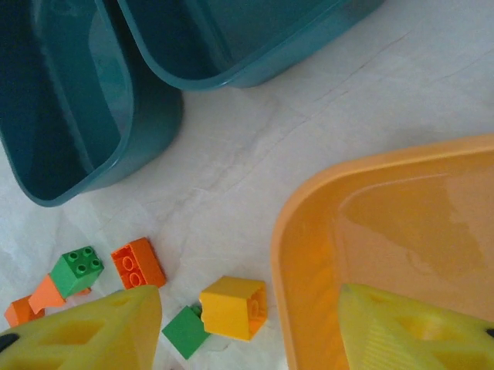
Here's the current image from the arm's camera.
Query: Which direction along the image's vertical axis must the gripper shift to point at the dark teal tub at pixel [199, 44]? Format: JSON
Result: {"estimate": "up"}
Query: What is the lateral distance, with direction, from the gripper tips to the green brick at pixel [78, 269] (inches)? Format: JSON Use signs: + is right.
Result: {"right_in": -7}
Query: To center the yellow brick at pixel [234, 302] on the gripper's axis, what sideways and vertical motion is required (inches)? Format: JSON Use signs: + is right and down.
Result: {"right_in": 0, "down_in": 4}
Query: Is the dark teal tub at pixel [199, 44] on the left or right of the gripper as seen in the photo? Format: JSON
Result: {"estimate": "left"}
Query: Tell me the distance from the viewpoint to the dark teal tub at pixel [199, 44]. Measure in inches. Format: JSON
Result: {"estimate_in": 9}
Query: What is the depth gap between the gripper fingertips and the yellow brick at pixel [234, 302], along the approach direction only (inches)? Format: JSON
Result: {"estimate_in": 3}
